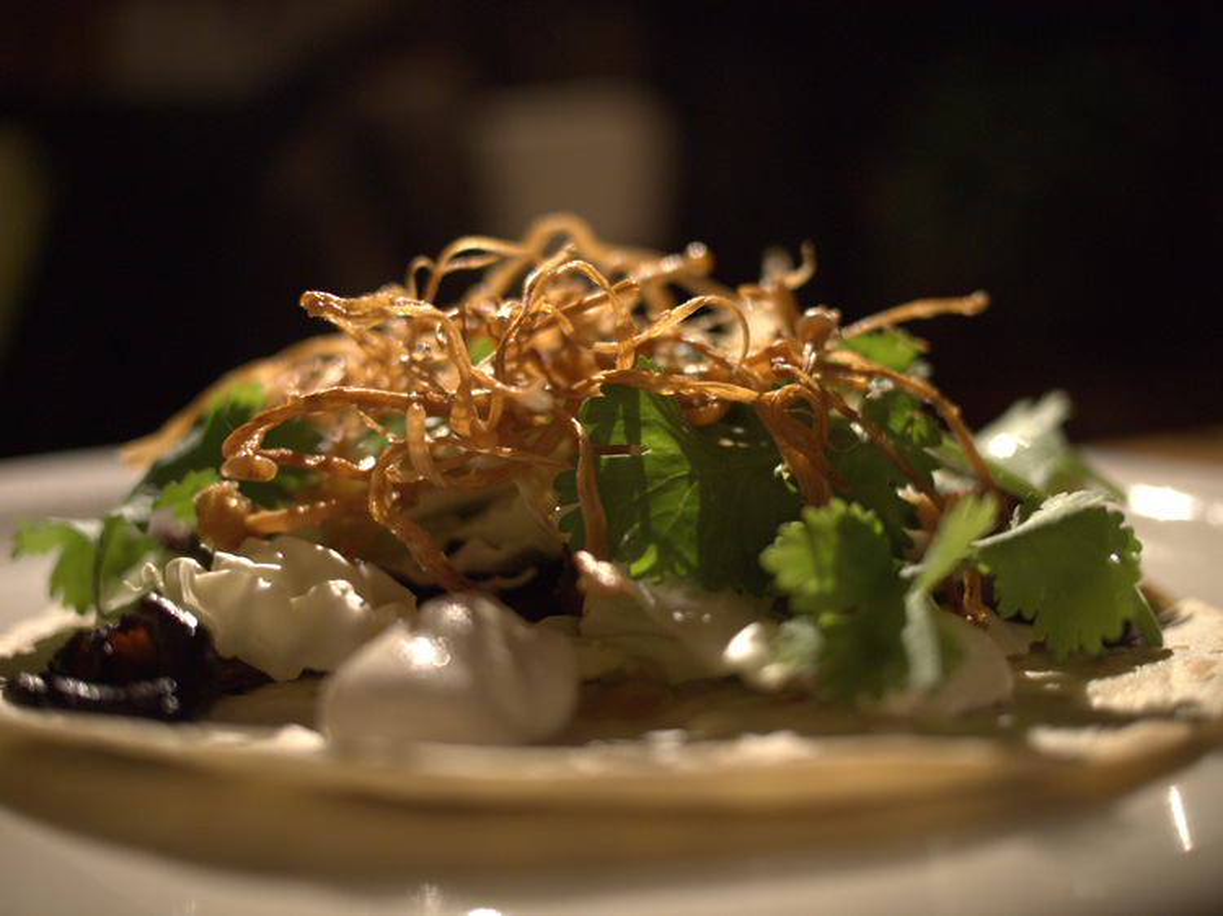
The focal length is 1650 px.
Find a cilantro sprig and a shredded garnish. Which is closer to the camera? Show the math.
Cilantro sprig: at (897, 600), depth ≈ 17.8 cm
Shredded garnish: at (545, 372), depth ≈ 22.0 cm
Comparison: 17.8 < 22.0
Closer: cilantro sprig
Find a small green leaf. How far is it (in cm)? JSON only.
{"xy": [684, 489], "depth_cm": 19.9}
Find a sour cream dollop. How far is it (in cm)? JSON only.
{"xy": [286, 605], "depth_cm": 20.0}
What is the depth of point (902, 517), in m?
0.20
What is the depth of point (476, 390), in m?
0.21
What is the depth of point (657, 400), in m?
0.20
